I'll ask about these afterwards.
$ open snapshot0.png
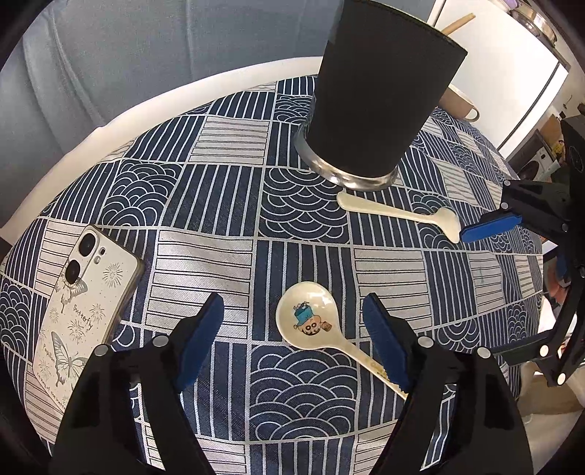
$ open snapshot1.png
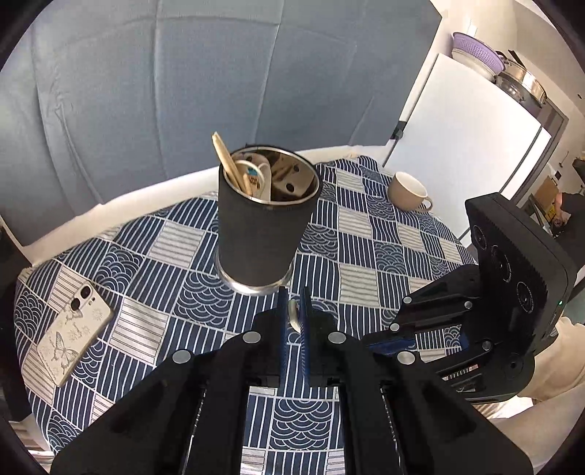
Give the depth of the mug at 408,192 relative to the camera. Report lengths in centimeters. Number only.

47.3

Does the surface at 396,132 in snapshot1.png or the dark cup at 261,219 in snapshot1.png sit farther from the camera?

surface at 396,132 in snapshot1.png

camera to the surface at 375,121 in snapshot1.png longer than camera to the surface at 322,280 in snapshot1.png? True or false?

True.

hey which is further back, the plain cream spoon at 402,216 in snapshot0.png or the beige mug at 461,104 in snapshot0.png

beige mug

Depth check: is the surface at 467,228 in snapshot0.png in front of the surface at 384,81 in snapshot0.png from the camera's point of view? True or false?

False.

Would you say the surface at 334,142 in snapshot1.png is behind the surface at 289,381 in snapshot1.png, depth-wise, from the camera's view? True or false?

True.

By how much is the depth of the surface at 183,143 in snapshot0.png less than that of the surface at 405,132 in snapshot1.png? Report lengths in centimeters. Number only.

57.8

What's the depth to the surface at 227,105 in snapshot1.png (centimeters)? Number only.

34.3

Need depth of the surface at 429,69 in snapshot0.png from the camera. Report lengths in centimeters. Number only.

9.4

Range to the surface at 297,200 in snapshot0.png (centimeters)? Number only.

18.7

